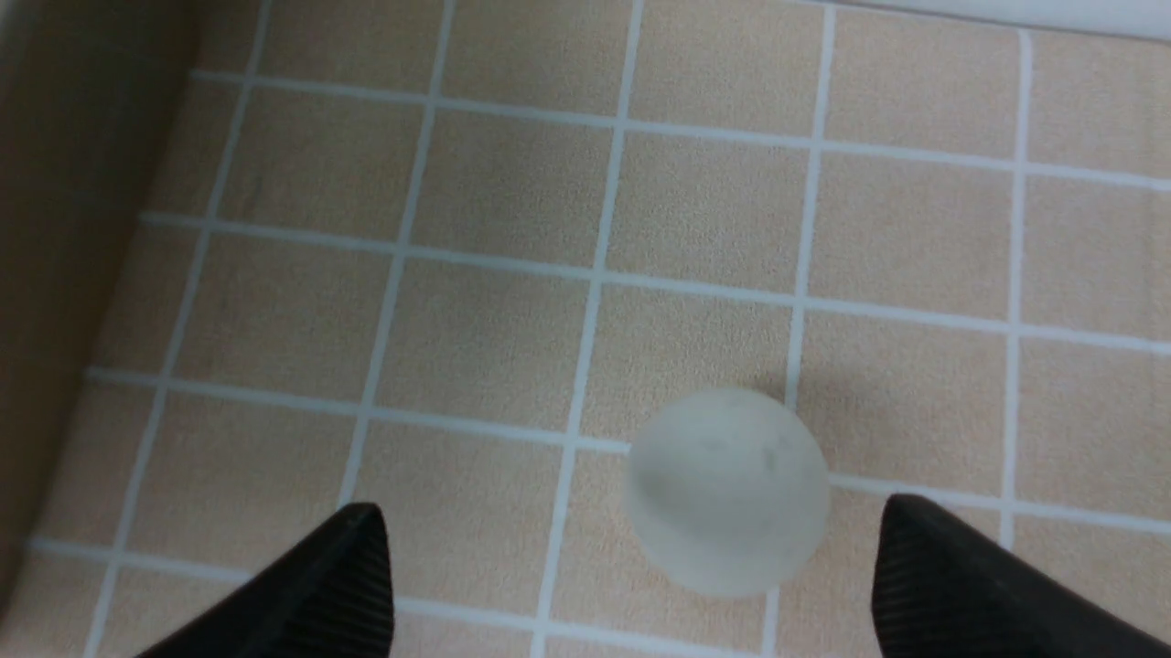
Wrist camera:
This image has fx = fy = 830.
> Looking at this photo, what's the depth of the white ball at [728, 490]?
14.7cm
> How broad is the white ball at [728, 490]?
3.9cm
